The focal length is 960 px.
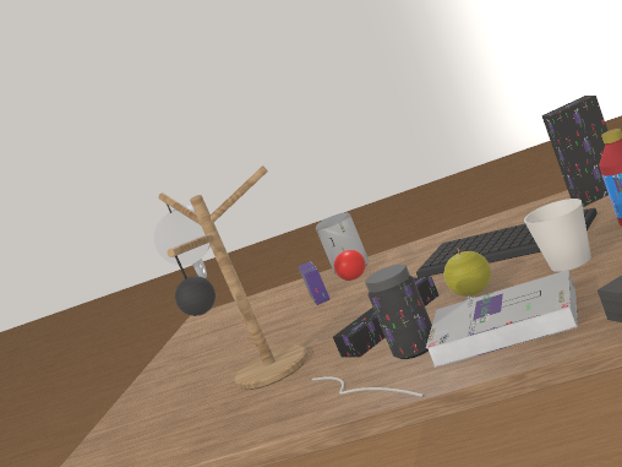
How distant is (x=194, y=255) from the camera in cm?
159.1

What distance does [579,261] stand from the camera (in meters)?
1.424

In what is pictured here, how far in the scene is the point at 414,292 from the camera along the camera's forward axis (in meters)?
1.337

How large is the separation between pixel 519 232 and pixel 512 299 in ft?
1.154

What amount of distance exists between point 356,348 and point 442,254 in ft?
1.144

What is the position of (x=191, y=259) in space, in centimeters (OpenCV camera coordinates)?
(-19.7, 4.3, 159.2)

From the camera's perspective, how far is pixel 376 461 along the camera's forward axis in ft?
9.122

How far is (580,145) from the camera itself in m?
1.678

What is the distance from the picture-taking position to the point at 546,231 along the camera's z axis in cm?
141.0

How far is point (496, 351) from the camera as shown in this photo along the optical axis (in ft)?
4.121

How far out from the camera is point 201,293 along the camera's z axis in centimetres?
139.2

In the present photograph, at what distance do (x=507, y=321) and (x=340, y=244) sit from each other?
0.660m

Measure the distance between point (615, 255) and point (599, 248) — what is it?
5.8 cm

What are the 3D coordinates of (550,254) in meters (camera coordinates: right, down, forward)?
(0.360, 0.031, 1.431)

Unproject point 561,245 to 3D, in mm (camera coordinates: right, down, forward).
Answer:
(372, 18, 1414)

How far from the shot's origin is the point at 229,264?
149.4 cm
